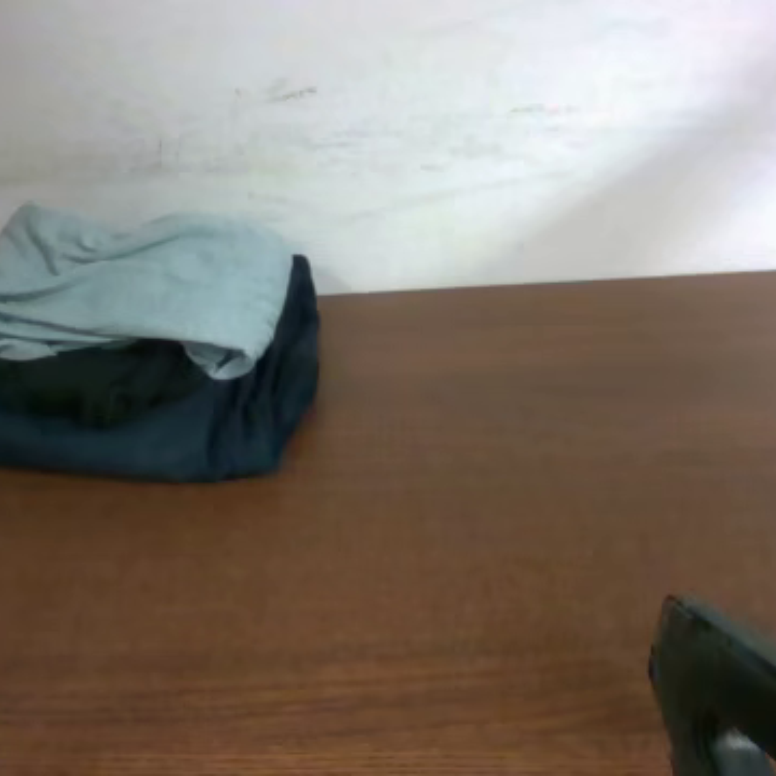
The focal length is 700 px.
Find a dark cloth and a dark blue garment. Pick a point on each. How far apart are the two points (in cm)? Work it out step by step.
Dark cloth: at (98, 386), depth ≈ 40.6 cm
Dark blue garment: at (214, 438), depth ≈ 39.6 cm
Difference in the image plane ≈ 7.5 cm
Depth difference = 40.6 - 39.6 = 1.0 cm
Straight-line distance = sqrt(difference in the image plane^2 + depth difference^2) = sqrt(7.5^2 + 1.0^2) = 7.6 cm
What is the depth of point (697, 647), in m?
0.08
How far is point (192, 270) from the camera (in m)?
0.46
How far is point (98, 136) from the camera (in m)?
0.57
